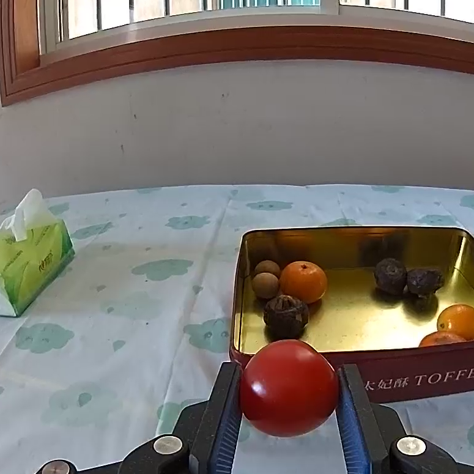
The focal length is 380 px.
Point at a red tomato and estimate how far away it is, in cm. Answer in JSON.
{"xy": [290, 388], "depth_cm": 10.6}
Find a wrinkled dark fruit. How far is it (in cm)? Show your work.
Location: (287, 314)
Endpoints: (263, 317), (308, 317)
Apparent size = 308 - 263 = 45 px
Real size ≈ 3.7 cm
Depth = focal length * real size / apparent size = 380 * 3.7 / 45 = 31.2 cm
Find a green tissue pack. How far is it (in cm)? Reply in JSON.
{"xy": [29, 250], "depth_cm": 35.0}
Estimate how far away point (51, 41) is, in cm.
68.9
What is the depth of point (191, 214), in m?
0.54
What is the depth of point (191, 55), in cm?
62.0
